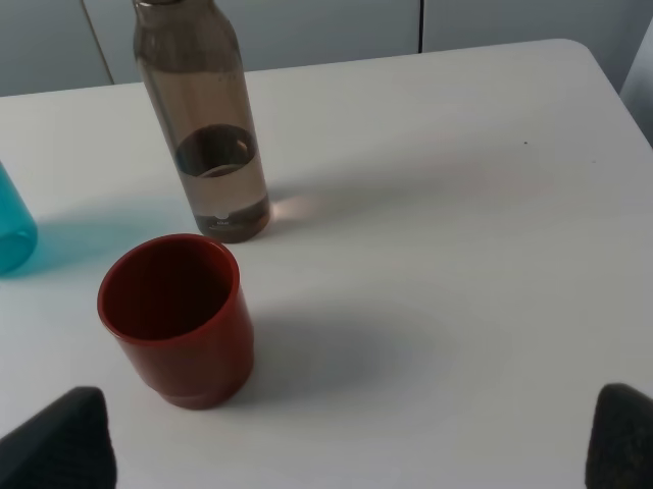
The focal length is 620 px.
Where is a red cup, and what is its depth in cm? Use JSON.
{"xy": [170, 303], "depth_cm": 41.7}
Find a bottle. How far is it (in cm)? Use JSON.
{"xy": [187, 53], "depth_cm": 36.9}
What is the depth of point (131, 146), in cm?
57.9
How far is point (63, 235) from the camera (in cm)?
51.0
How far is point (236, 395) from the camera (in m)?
0.41
